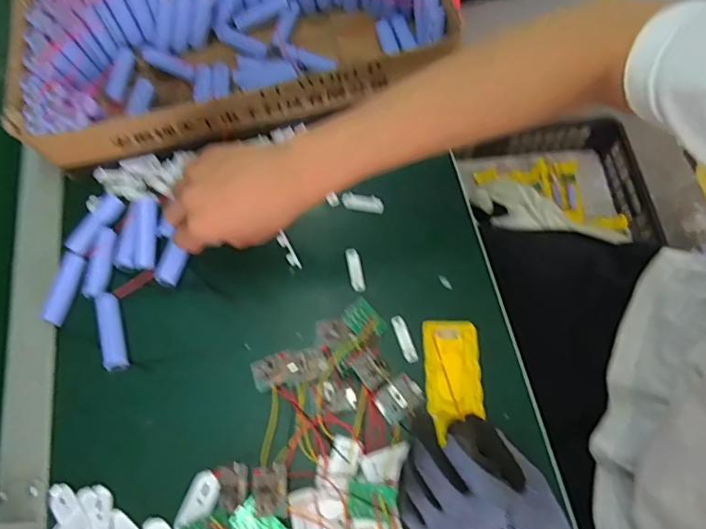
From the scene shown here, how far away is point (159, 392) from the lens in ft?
1.456

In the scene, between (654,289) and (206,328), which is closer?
(206,328)

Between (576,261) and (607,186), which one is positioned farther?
(607,186)

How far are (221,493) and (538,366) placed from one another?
1.093 feet

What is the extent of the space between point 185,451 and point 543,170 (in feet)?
3.739

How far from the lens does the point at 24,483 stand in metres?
0.414

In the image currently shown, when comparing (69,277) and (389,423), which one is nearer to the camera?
(389,423)

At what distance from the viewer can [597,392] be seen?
0.520 m

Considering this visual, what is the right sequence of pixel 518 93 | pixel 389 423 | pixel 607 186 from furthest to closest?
pixel 607 186, pixel 389 423, pixel 518 93

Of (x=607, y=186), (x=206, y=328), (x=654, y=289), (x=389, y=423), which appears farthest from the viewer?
(x=607, y=186)

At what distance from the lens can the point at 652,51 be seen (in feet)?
1.046

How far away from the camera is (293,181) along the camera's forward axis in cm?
38.6

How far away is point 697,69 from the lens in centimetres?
30.2

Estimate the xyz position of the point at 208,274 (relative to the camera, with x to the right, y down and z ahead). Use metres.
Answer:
(-0.135, 0.009, 0.488)

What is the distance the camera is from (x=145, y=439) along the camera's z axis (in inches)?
16.77

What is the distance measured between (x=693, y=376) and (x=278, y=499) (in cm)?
36.2

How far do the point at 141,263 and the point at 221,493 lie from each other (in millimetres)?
214

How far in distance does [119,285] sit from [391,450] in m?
0.294

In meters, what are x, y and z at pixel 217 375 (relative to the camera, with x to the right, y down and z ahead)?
(-0.117, 0.096, 0.450)

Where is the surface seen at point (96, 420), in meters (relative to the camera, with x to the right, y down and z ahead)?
(-0.213, 0.130, 0.433)

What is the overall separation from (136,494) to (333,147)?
0.307 meters

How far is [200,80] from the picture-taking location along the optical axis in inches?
22.12

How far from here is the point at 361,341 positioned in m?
0.443
